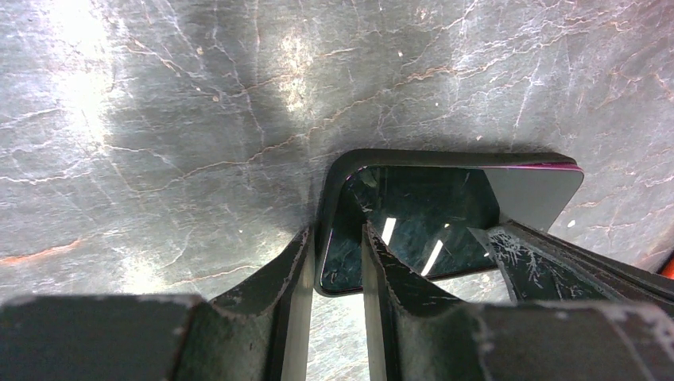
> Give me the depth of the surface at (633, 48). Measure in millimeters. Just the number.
174
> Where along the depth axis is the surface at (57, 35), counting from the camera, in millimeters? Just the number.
87
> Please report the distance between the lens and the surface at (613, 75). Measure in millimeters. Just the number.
179
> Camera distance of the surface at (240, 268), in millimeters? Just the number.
149
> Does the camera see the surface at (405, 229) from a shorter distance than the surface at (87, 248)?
No
